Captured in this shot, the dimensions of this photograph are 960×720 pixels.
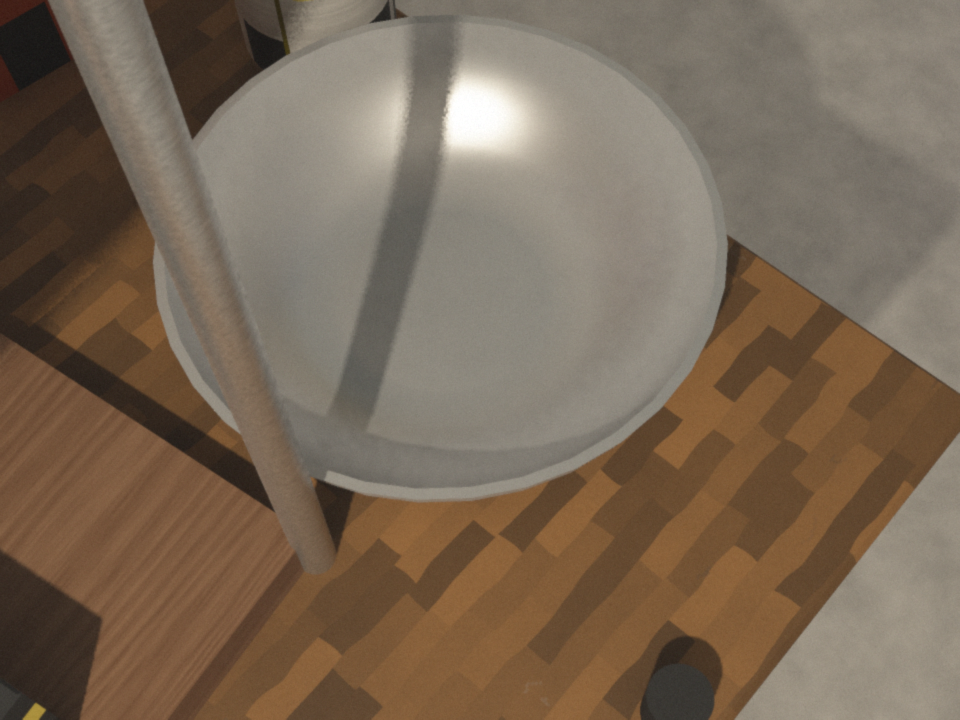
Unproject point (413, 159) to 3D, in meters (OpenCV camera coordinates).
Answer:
(-0.021, -0.065, 0.411)

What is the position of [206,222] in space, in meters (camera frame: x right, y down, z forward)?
(-0.044, -0.022, 0.204)

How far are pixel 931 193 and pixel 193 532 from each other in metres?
1.203

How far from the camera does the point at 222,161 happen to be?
38.3 cm

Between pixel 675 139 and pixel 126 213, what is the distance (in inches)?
6.98

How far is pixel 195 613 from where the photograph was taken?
33.3 centimetres

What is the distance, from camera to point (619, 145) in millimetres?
393

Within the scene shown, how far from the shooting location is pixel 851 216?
4.484ft

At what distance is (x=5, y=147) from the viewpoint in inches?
16.75

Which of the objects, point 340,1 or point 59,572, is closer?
point 59,572

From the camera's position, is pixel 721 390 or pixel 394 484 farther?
pixel 721 390

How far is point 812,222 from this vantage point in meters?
1.364

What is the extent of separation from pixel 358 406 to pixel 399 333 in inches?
1.07

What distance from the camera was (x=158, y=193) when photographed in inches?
7.56

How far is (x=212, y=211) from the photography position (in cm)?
20.5

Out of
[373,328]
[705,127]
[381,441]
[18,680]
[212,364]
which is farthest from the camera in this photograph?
[705,127]

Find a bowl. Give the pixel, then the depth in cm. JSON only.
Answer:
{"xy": [459, 253], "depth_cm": 39.8}

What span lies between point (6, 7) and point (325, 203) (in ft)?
0.396
